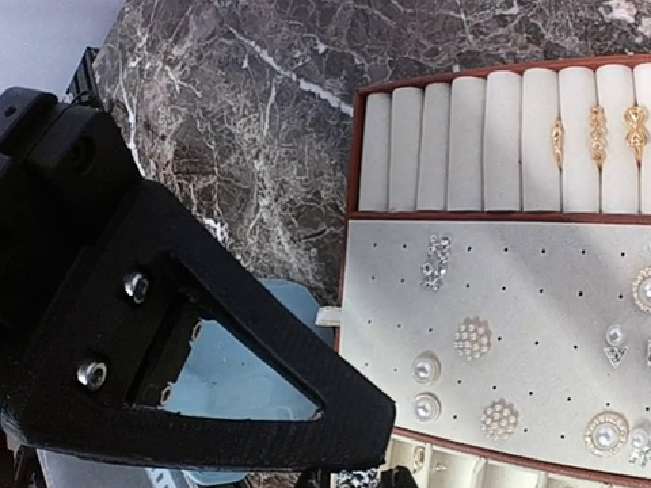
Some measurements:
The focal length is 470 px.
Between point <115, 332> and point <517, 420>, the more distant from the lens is point <517, 420>.
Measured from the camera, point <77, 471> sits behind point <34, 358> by 39 cm.
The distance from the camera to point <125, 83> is 44 cm.
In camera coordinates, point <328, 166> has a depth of 25 cm.
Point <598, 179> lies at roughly 14 cm from the camera.
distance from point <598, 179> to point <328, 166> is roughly 14 cm
